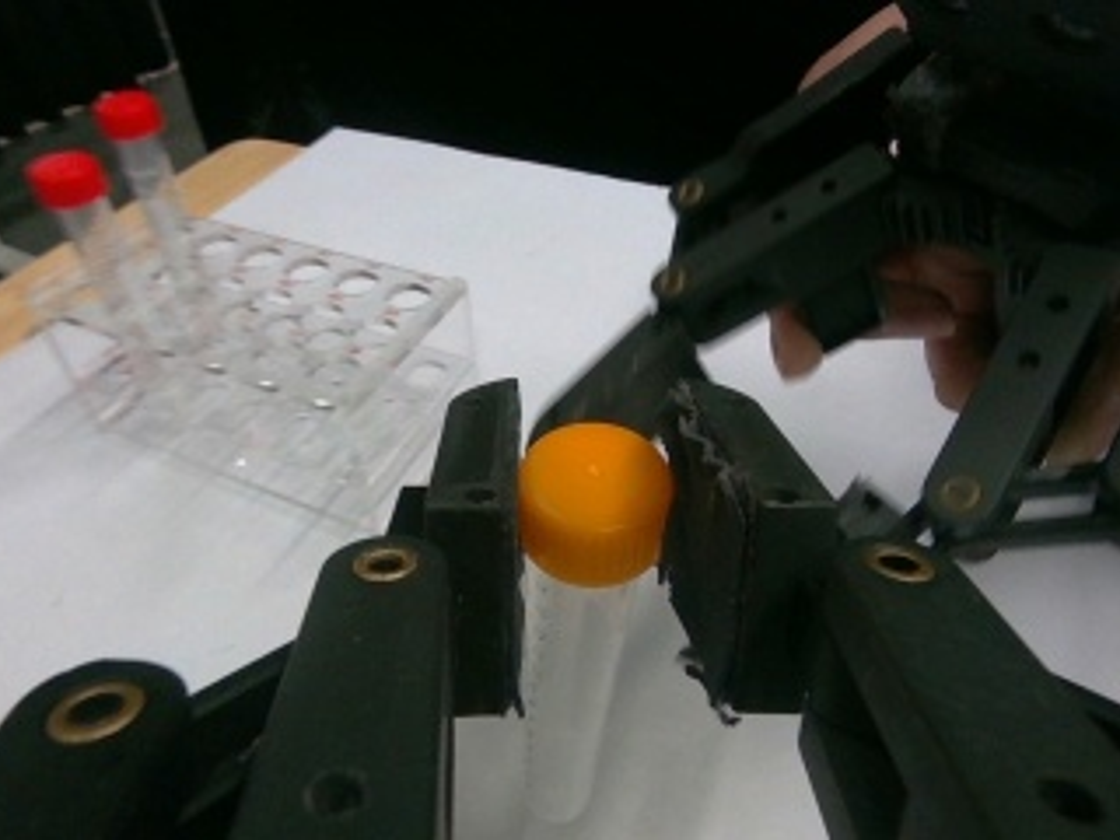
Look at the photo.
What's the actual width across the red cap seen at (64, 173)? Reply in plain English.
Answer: Somewhere near 22 millimetres.
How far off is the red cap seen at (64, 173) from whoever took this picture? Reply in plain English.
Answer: It's about 246 millimetres away.
